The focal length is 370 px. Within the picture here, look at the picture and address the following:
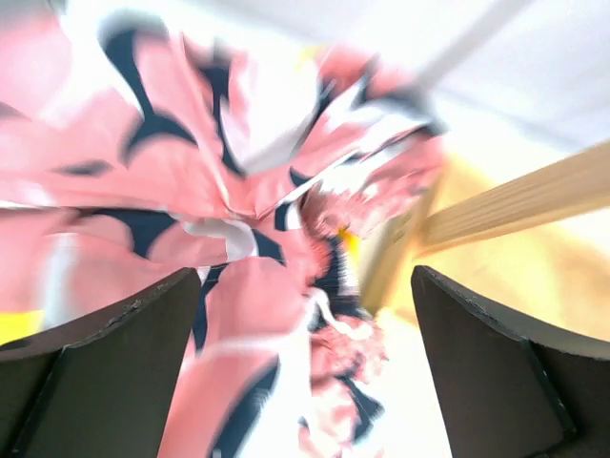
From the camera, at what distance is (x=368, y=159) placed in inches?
11.50

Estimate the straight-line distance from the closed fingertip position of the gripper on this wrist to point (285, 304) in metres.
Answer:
0.055

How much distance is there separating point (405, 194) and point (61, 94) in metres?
0.238

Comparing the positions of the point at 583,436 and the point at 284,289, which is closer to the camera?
the point at 583,436

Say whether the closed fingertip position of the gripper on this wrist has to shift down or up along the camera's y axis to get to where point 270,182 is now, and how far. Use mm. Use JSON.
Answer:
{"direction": "up", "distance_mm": 47}

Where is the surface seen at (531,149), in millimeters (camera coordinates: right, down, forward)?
(369, -131, 598)

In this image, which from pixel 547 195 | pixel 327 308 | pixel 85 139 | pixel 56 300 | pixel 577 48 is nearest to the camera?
pixel 56 300

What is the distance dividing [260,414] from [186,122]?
16.5 centimetres

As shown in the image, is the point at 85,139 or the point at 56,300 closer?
the point at 56,300

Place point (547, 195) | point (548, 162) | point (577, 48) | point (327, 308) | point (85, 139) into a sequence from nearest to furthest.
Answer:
point (85, 139) < point (327, 308) < point (547, 195) < point (577, 48) < point (548, 162)

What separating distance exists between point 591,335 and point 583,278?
0.084m

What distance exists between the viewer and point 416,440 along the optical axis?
421mm

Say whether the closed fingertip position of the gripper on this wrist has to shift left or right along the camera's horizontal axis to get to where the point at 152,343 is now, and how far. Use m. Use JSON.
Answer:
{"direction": "left", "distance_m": 0.042}

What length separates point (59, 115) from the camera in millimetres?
195

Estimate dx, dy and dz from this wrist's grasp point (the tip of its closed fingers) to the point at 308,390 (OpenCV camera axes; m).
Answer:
(0.004, 0.072, 0.057)

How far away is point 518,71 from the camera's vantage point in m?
0.462

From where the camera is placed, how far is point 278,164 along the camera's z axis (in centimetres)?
23.5

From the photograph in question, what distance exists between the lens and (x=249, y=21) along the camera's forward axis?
0.458 m

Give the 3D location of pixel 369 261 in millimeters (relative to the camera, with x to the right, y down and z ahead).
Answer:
(76, 37, 440)

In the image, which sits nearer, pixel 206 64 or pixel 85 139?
pixel 85 139

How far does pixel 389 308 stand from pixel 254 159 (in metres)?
0.232

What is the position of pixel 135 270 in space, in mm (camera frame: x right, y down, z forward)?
(-89, 21, 196)

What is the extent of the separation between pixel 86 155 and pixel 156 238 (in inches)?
2.18

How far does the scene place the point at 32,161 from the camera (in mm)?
183

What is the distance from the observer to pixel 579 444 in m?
0.063

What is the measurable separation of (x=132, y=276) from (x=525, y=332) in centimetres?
17.9

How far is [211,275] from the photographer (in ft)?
0.707
